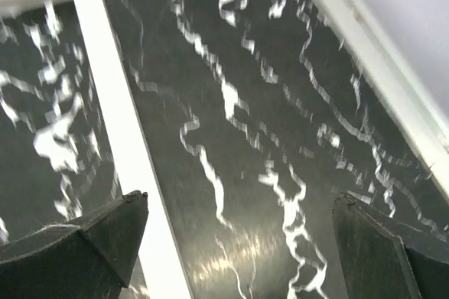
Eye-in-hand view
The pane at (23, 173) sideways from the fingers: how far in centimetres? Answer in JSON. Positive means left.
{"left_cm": 14.5}
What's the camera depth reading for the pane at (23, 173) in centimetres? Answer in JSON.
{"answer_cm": 21.8}
